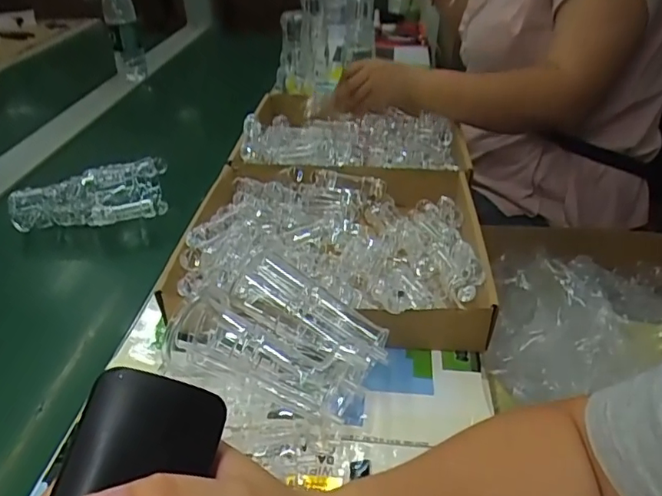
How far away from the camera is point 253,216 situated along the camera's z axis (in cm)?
59.8

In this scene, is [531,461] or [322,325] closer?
[531,461]

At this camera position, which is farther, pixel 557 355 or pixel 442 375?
pixel 557 355

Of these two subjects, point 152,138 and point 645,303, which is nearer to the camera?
point 645,303

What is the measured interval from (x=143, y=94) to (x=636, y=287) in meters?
1.068

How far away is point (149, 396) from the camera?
0.711 ft

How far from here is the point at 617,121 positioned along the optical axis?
0.815 metres

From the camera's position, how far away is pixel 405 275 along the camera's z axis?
0.549m

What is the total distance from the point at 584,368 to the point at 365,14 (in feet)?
2.962

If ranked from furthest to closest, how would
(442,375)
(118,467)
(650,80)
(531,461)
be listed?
1. (650,80)
2. (442,375)
3. (531,461)
4. (118,467)

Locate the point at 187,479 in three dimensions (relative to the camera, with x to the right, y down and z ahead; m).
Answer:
(-0.055, 0.089, 0.208)

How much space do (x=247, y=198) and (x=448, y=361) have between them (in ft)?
0.944

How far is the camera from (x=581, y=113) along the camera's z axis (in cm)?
77.8

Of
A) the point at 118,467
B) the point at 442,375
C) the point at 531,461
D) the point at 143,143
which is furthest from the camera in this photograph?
the point at 143,143

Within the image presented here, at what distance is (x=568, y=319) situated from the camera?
709 millimetres

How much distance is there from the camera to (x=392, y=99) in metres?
0.852

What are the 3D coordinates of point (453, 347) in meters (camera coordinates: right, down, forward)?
(0.112, 0.091, 0.493)

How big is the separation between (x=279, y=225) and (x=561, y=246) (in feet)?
1.476

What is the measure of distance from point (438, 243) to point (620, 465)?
11.58 inches

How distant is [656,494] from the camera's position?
0.970ft

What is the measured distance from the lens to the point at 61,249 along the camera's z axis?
0.693 meters

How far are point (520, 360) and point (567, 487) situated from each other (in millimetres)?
357

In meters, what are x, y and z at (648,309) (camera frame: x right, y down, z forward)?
(0.463, 0.089, 0.786)
